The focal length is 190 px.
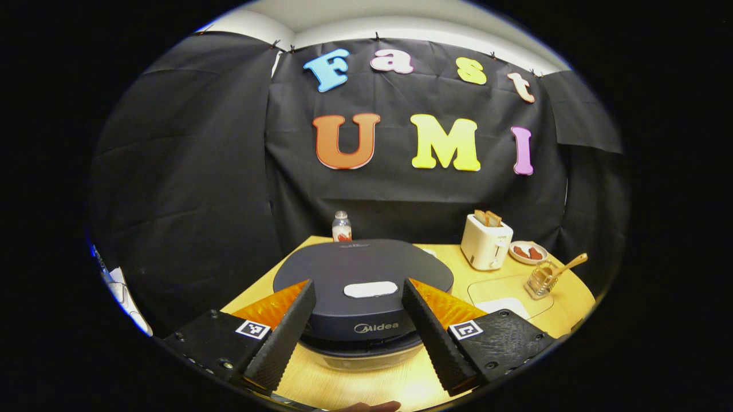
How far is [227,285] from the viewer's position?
600mm

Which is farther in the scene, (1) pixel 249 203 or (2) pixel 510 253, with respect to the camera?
(1) pixel 249 203

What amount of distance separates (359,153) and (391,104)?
32.8 cm

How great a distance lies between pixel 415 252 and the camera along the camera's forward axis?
27.7 centimetres

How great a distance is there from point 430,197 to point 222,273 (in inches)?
41.81

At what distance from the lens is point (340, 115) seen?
0.773m

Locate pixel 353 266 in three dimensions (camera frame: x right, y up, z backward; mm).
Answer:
(-17, -92, -232)

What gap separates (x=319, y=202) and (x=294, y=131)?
16.75 inches

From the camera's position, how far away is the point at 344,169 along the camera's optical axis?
82.3cm

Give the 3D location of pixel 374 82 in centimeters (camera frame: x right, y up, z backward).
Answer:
(4.2, 71.8, -72.4)

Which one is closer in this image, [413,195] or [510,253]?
[510,253]

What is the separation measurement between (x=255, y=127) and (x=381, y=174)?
2.264ft

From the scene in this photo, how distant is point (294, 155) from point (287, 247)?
0.563 m

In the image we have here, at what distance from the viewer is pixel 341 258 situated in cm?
26.1

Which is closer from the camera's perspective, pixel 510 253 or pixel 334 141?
pixel 510 253

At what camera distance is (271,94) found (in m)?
0.737

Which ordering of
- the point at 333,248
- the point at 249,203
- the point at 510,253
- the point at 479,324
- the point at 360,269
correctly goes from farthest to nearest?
the point at 249,203 → the point at 510,253 → the point at 333,248 → the point at 360,269 → the point at 479,324

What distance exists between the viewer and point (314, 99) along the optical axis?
2.494 ft

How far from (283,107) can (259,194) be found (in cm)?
53.4

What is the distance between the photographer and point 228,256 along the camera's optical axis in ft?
2.069

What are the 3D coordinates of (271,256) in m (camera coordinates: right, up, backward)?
(-0.509, -0.304, -0.851)

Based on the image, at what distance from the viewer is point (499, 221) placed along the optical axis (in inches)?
19.85

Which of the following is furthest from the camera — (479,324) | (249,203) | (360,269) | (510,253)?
(249,203)
